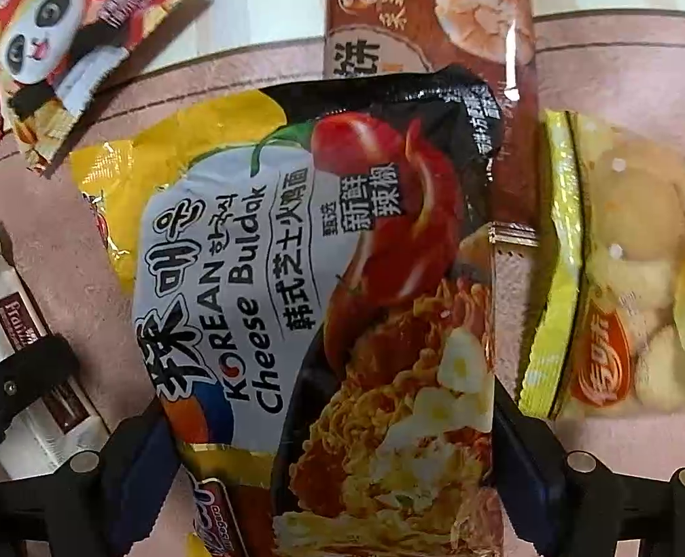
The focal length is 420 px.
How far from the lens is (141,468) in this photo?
0.071 meters

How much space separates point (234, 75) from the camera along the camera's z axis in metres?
0.121

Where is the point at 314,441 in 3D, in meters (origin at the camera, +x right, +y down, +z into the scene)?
(-0.005, 0.033, 0.079)

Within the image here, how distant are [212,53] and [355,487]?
13.3cm

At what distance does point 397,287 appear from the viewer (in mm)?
72

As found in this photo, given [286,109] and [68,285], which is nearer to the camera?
[286,109]

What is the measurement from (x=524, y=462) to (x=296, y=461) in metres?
0.046

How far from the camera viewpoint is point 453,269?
0.071 m

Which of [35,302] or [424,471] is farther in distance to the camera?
[35,302]

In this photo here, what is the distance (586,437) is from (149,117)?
0.191 metres

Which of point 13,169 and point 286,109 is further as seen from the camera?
point 13,169

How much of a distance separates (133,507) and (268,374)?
0.128ft

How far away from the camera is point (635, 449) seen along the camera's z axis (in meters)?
0.120

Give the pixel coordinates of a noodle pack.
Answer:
[321,347]

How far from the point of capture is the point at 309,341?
0.248ft

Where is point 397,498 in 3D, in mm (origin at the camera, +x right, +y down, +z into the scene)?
(12, 46, 78)

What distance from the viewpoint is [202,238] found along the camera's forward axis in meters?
0.082

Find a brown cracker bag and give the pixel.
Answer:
(437, 13)

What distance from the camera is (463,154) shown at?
0.075m
